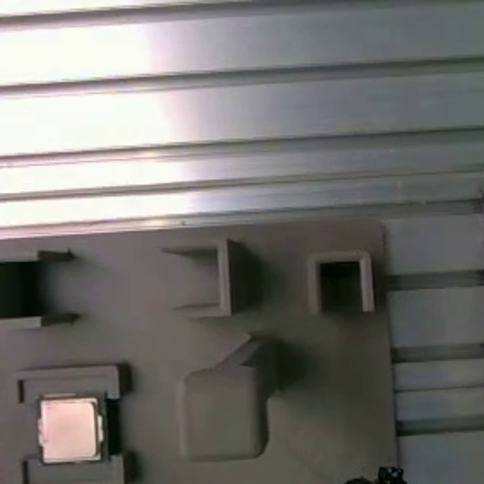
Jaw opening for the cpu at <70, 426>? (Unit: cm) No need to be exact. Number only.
3
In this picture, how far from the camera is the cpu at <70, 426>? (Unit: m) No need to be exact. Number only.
0.35
